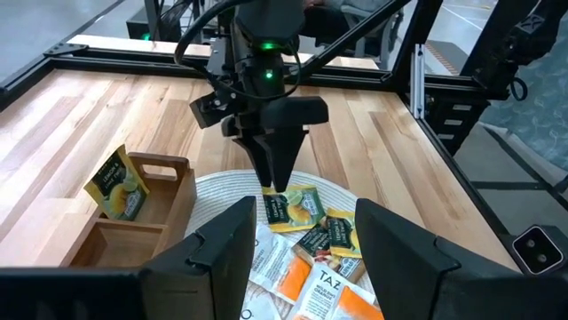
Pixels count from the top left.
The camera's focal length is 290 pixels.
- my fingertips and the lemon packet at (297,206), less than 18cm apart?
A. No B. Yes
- A
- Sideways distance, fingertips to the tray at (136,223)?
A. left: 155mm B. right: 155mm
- A
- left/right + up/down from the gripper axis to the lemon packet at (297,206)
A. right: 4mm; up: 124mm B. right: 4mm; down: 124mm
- B
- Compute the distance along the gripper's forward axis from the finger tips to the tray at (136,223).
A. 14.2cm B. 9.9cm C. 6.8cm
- A
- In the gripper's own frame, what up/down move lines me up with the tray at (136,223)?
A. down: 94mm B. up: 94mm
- A
